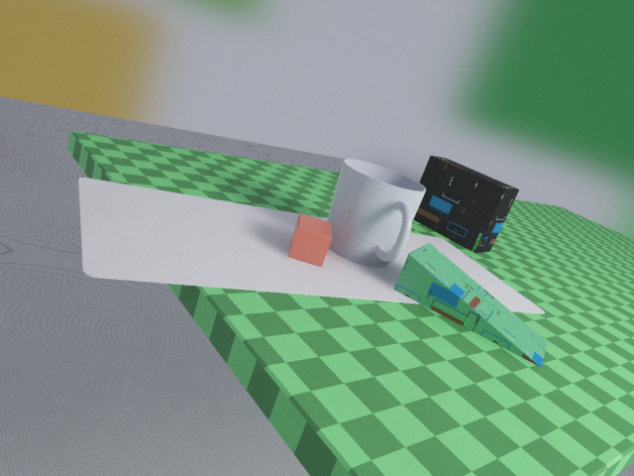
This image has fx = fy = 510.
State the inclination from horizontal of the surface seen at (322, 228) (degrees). approx. 0 degrees
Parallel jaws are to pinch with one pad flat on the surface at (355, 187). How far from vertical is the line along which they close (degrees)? approx. 88 degrees
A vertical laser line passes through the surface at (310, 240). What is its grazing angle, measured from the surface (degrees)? approx. 0 degrees
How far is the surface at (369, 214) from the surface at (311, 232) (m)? approx. 0.069 m
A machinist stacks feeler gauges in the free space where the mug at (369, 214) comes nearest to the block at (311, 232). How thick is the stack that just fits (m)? approx. 0.009 m
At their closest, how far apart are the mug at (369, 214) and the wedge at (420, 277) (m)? approx. 0.007 m
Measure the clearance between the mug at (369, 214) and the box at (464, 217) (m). approx. 0.199 m
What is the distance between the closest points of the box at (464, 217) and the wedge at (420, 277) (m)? approx. 0.212 m
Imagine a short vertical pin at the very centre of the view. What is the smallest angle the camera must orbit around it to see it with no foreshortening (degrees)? approx. 19 degrees
